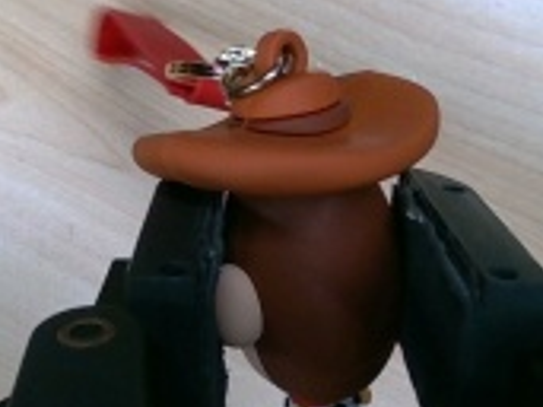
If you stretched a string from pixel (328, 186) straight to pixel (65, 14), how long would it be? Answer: 17.8 centimeters
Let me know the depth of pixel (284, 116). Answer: 9.1 centimeters
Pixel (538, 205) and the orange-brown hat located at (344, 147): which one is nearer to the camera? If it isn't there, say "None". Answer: The orange-brown hat located at (344, 147)
